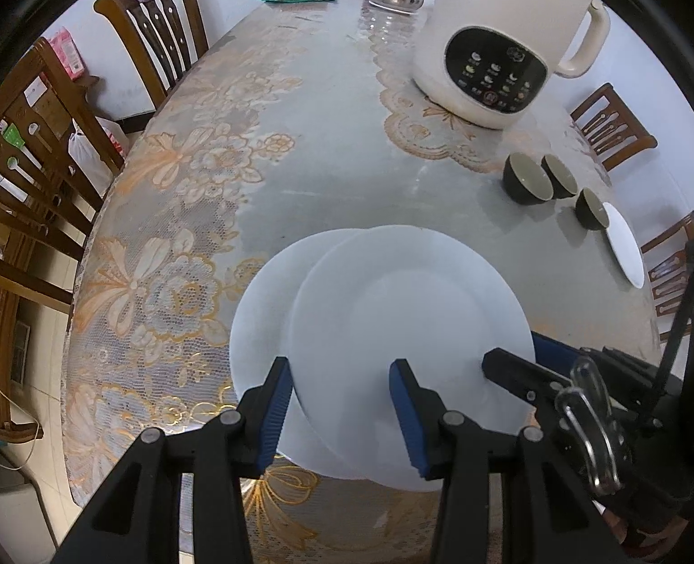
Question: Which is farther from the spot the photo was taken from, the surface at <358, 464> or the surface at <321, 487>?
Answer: The surface at <321, 487>

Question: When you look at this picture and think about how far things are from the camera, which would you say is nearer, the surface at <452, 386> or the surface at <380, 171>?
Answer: The surface at <452, 386>

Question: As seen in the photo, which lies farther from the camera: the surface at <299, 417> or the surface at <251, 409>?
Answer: The surface at <299, 417>

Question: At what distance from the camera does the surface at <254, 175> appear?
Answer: About 196 mm

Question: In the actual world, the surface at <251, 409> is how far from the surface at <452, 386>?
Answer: About 102 mm

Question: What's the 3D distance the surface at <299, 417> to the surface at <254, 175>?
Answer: About 174 mm

